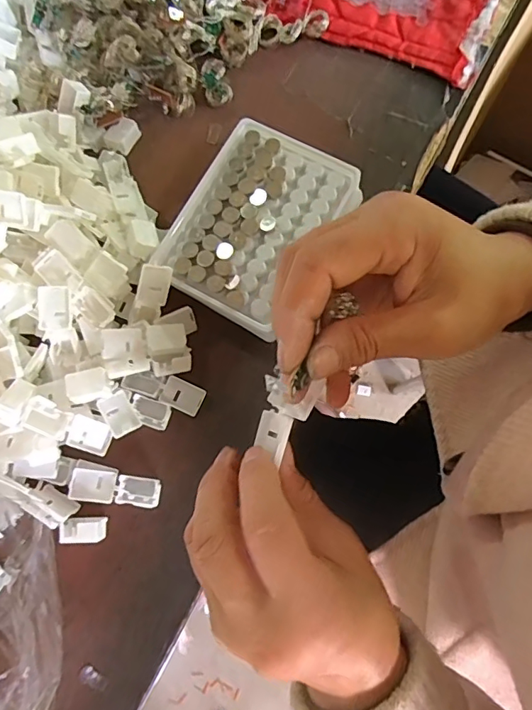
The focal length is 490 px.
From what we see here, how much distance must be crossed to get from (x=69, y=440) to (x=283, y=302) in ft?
0.610

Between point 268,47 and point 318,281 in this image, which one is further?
point 268,47

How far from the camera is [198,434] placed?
0.333 metres

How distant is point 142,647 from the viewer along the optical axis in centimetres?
30.4

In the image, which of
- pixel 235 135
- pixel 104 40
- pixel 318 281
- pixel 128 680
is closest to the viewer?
pixel 318 281

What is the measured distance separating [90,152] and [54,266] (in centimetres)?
12.5

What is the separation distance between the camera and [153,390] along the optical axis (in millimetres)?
332

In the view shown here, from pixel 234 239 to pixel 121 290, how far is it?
83mm

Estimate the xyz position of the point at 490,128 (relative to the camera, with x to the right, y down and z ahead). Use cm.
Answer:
(46.2, -46.7, 101.7)

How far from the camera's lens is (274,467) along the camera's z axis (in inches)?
8.40

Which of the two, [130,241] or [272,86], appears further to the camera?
[272,86]

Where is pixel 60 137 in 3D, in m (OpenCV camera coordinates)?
(-0.147, -0.155, 0.352)

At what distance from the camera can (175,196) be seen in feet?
1.219

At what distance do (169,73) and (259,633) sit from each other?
15.25 inches

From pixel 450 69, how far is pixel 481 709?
0.423m

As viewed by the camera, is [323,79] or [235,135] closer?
[235,135]

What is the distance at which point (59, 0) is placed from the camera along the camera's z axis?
1.240 feet

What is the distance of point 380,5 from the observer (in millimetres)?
397

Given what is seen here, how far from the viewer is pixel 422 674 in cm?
22.6

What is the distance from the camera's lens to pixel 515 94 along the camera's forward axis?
3.055 ft

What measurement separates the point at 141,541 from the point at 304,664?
0.535 ft

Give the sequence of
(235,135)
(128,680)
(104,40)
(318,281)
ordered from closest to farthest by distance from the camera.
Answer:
(318,281) → (128,680) → (235,135) → (104,40)

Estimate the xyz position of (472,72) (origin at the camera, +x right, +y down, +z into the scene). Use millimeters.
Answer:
(159, -217, 380)
